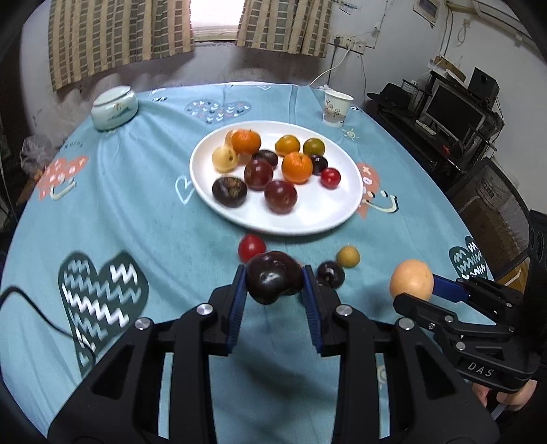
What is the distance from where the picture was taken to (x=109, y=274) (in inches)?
7.21

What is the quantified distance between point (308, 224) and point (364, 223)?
0.295 feet

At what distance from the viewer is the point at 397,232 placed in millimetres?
283

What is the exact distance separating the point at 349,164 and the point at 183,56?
1.035 m

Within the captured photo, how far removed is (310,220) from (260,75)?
1065 mm

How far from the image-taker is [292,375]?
6.10 inches

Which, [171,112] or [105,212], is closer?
[105,212]

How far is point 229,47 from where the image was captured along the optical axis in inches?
31.62

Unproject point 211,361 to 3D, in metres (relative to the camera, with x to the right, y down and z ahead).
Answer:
(-0.057, 0.134, 0.154)

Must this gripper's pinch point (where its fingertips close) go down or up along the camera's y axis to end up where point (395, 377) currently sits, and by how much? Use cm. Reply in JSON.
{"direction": "down", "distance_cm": 2.3}

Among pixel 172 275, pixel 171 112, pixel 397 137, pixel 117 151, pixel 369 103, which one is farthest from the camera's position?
pixel 369 103

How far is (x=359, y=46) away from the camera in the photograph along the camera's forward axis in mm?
891

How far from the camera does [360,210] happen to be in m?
0.299

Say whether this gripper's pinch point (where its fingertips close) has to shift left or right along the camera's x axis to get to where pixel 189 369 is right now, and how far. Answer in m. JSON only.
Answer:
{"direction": "left", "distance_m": 0.025}

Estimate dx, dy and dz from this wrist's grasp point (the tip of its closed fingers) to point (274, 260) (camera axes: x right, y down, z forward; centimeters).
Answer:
(0.1, -1.0, -1.4)

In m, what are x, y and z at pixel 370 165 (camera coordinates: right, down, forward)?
(0.196, -0.104, 0.384)

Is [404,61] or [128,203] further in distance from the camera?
[404,61]

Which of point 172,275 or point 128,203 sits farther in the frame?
point 128,203

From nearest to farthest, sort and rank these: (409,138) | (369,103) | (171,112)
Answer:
(171,112) → (409,138) → (369,103)

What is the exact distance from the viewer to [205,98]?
0.486m

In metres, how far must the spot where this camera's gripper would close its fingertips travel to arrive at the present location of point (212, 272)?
0.109

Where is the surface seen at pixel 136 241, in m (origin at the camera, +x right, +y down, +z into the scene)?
(-0.166, 0.030, 0.216)

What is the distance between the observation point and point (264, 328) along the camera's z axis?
184 mm

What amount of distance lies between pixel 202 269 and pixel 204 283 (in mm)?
17

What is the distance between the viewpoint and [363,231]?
27.6 cm

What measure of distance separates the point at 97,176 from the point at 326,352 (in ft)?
1.313

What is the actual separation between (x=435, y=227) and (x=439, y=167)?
76.6 centimetres
